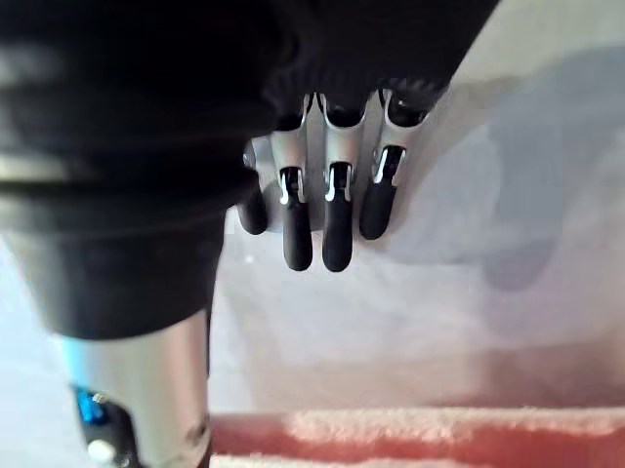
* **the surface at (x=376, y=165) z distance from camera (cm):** 12.6
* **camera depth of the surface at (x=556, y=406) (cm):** 15.3
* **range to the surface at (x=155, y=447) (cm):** 6.7
